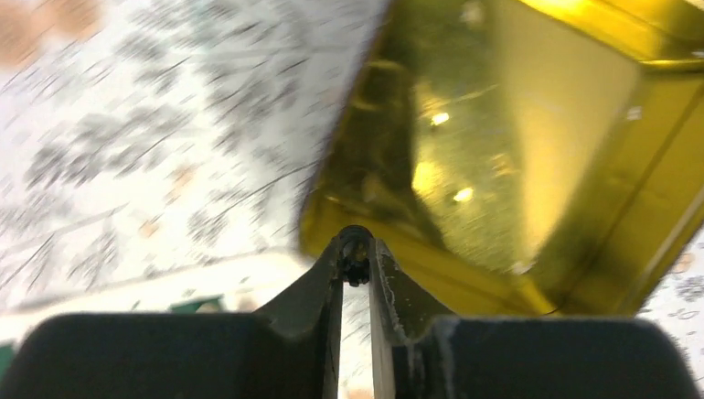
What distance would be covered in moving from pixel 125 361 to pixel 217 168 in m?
0.21

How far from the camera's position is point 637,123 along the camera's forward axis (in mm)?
211

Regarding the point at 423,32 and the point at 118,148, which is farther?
the point at 118,148

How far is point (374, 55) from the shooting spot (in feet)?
0.68

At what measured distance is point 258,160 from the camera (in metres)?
0.23

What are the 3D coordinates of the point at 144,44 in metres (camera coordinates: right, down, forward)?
(-0.111, -0.083, 0.212)

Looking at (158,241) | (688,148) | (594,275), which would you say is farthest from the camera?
(158,241)

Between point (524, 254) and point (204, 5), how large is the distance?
0.744 feet

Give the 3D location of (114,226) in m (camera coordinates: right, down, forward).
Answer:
(-0.144, 0.016, 0.241)

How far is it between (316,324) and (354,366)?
0.700 ft

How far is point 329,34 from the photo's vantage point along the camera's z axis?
208 millimetres

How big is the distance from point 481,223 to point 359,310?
0.09 meters

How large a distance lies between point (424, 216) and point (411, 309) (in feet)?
0.50

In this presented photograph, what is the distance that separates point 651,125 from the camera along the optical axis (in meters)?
0.21

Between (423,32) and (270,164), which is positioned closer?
(423,32)

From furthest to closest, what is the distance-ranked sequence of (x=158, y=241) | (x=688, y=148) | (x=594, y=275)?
(x=158, y=241)
(x=594, y=275)
(x=688, y=148)

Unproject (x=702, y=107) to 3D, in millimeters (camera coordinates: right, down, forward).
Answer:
(178, -47, 194)

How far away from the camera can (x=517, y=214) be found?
0.749 ft

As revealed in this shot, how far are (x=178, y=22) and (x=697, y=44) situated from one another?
0.26 metres

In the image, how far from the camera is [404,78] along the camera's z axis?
8.24 inches

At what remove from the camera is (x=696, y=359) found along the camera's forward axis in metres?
0.25

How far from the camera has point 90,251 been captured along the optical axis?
0.25 metres
